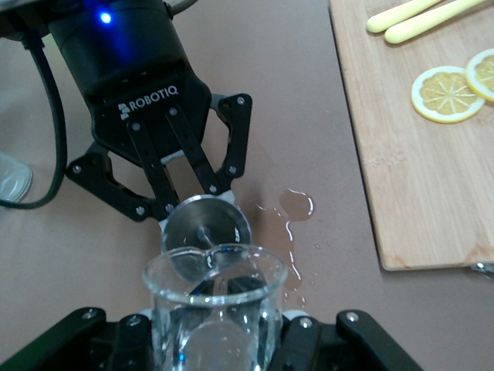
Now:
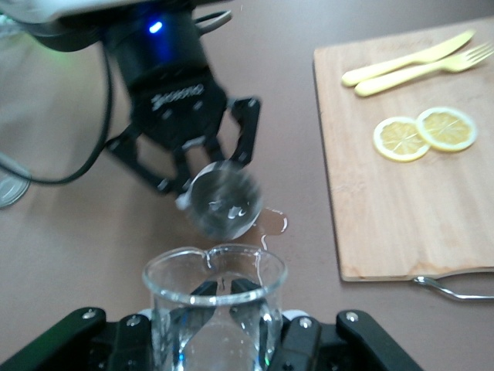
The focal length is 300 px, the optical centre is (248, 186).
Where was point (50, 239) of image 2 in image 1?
[60, 239]
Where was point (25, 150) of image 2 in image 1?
[22, 142]
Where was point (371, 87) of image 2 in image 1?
[404, 32]
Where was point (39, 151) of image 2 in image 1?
[37, 142]
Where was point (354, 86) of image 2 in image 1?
[383, 32]
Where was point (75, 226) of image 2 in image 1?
[83, 222]
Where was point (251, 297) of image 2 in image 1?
moved
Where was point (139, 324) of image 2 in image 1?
on the gripper
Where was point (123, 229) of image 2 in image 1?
[134, 223]
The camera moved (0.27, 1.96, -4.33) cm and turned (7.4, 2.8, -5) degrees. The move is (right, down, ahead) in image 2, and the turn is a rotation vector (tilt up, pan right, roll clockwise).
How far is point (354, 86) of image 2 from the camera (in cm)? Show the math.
In image 1: (383, 32)
Lens distortion: small
With the camera's turn undone = (383, 32) rotated by (-7.4, -2.8, 5) degrees = (370, 91)
Shift in x = 370 - 354 = 16 px
Pixels from centre = 370 - 248 = 122 px
Depth = (focal length · move right - pixels from centre · move ahead) / shift = (300 · 0.27 - 122 · (-4.33)) / 16 = (81 - (-528.26)) / 16 = 609.26 / 16 = 38.1 cm
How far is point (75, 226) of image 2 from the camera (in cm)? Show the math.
In image 1: (83, 222)
Lens distortion: small
With the camera's turn undone = (83, 222) rotated by (-7.4, -2.8, 5) degrees = (55, 248)
Shift in y = 248 - 226 = 22 px
Pixels from centre = 248 - 186 = 62 px
Depth = (focal length · move down - pixels from centre · move ahead) / shift = (300 · 1.96 - 62 · (-4.33)) / 22 = (588 - (-268.46)) / 22 = 856.46 / 22 = 38.9 cm
